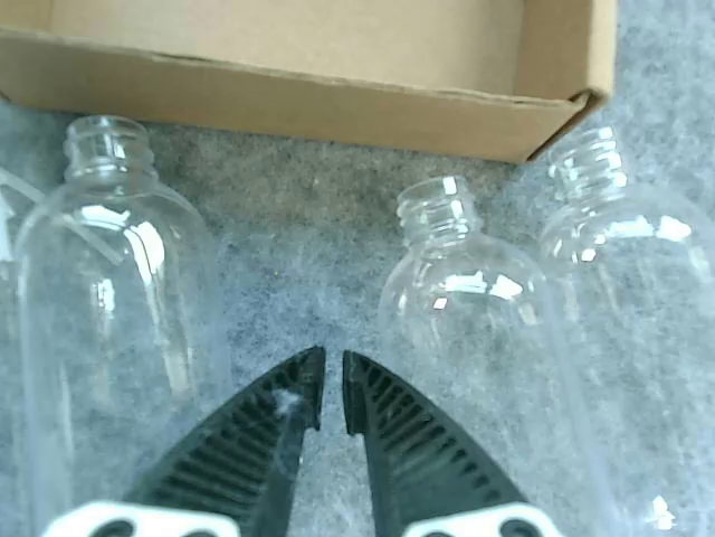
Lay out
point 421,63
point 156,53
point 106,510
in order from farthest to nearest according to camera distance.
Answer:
point 421,63 > point 156,53 > point 106,510

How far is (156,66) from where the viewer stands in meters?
0.110

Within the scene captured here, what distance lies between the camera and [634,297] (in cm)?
14.5

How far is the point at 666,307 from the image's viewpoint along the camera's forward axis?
14.5cm

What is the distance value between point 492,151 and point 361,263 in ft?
0.158

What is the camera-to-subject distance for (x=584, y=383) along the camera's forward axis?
5.52 inches

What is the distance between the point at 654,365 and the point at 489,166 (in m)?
0.073

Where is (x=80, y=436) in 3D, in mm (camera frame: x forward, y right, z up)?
(130, -74, -43)

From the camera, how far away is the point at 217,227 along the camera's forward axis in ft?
0.463

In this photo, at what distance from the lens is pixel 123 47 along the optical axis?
106mm

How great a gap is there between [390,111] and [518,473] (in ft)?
0.328

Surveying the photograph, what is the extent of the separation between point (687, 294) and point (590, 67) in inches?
3.01

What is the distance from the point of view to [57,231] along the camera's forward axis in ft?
0.450

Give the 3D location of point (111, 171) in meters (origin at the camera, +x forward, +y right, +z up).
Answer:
(0.127, -0.065, 0.024)

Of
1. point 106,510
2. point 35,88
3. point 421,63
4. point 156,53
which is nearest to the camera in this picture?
point 106,510

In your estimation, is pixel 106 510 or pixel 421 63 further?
pixel 421 63

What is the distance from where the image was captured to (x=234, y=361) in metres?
0.136

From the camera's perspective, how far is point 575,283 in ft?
0.474

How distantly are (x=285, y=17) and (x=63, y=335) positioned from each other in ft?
0.360

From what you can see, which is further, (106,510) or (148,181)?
(148,181)

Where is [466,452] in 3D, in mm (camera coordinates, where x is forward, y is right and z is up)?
(91, 17, -33)

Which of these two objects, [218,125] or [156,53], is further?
[218,125]
